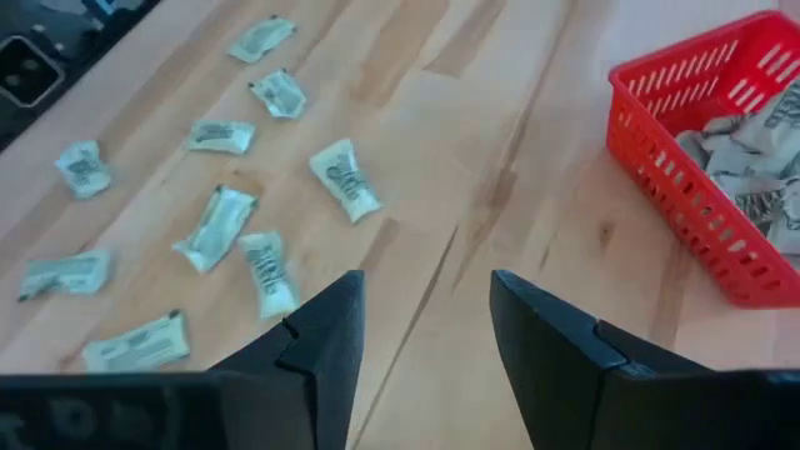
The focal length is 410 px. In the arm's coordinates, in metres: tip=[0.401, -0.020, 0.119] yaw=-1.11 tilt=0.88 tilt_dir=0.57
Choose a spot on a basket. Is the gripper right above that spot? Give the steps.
Basket: at (700, 149)
Spot straight below the gripper: (447, 370)
Gap right in the image ≈ 0.158 m
Gap up in the image ≈ 0.120 m
Image right, in the arm's axes = (cos(yaw), sin(yaw)) = (cos(-1.11), sin(-1.11)) = (0.445, -0.896)
Image up, in the arm's axes = (-sin(yaw), cos(yaw)) = (0.896, 0.445)
Move = gap right * image right + gap up * image up = 0.158 * (0.445, -0.896) + 0.120 * (0.896, 0.445) = (0.178, -0.088) m
Target = tip + move = (0.401, -0.020) + (0.178, -0.088) = (0.579, -0.108) m
Distance to move = sqrt(0.178^2 + (-0.088)^2) = 0.199 m
Lined up (within 0.02 m)? 0.199 >= 0.02, so no
